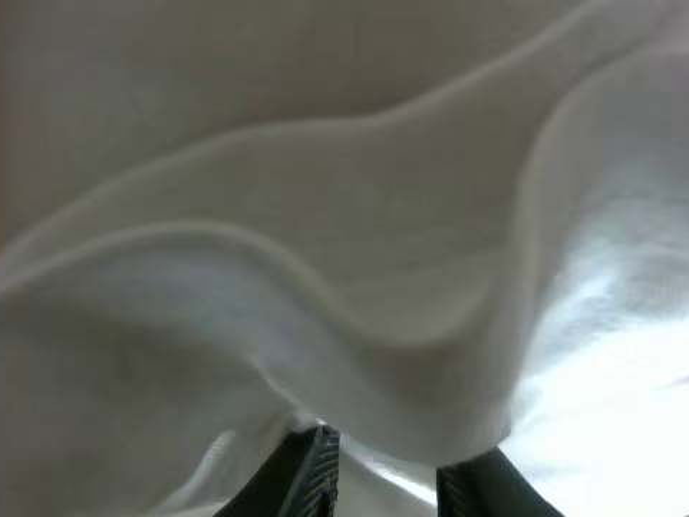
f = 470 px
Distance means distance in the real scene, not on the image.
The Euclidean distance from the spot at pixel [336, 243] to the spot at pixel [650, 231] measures 5.6 cm.
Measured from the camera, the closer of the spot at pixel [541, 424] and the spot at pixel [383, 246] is the spot at pixel [383, 246].
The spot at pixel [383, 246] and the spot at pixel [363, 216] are 0.7 cm apart.
